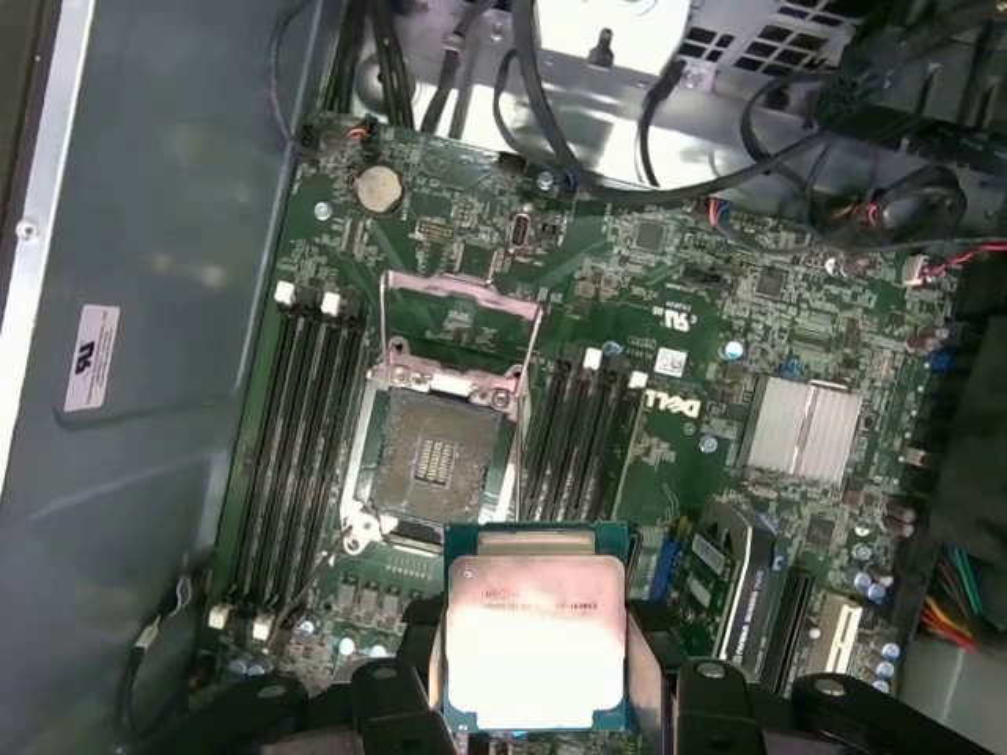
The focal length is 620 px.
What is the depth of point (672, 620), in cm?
13.3
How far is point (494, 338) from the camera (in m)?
0.285
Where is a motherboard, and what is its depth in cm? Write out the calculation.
Pixel: (494, 345)
Endpoints: (249, 390), (906, 498)
Span in pixels = sqrt((906 - 249)^2 + (498 - 390)^2) = 666 px
Actual span: about 31.0 cm
Depth = focal length * actual span / span in pixels = 620 * 31.0 / 666 = 28.9 cm
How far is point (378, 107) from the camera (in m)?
0.294
